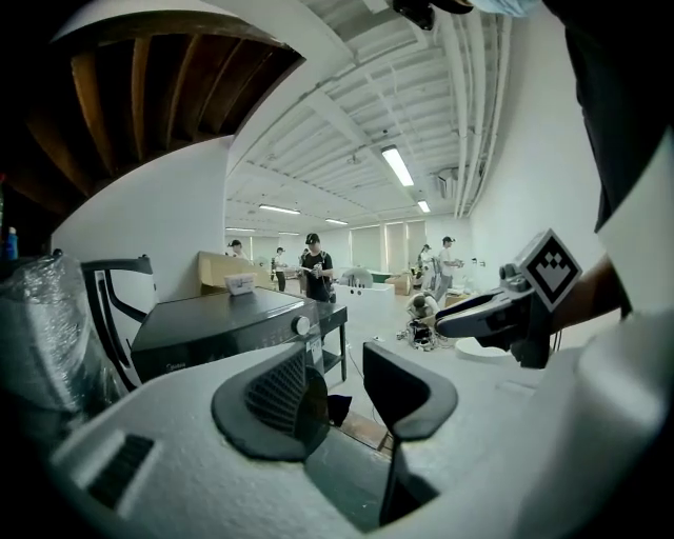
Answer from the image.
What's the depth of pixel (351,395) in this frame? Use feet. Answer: The depth is 4.1 ft.
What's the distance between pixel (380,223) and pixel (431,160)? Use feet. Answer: Best guess: 9.7 ft.
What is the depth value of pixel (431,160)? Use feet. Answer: 7.1 ft, roughly.
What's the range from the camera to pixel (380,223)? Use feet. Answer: Looks like 16.7 ft.
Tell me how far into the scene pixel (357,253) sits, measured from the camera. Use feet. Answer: Maybe 17.5 ft.
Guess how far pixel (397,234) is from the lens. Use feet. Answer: I'd say 16.3 ft.
